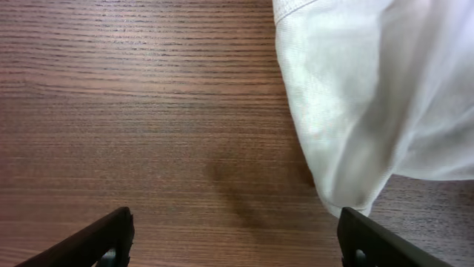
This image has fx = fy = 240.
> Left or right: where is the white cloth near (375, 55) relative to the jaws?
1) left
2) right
2
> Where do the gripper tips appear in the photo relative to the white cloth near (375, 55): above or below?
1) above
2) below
2
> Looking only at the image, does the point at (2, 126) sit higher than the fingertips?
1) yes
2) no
1
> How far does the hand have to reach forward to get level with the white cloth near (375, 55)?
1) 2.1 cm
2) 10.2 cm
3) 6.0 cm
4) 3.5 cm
3
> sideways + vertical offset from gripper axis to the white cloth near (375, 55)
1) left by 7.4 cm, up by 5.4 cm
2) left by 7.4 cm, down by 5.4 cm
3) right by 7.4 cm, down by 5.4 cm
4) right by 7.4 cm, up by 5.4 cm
4
